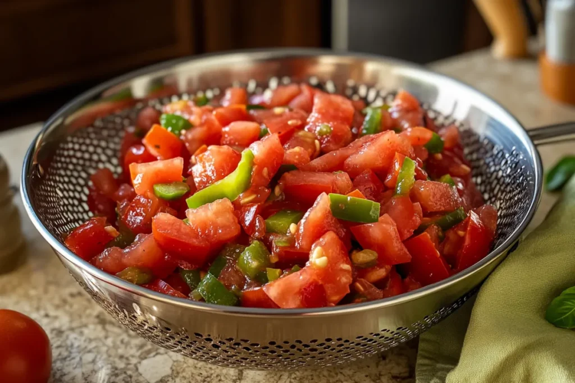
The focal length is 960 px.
> The green chili pepper piece at 226,184 length? Round it.
4 cm
> How wide is the green chili pepper piece at 226,184, for grasping purposes? Round it.
1 cm
> how long is the thing, the diced tomato chunk at 313,185
Round it.
3 cm
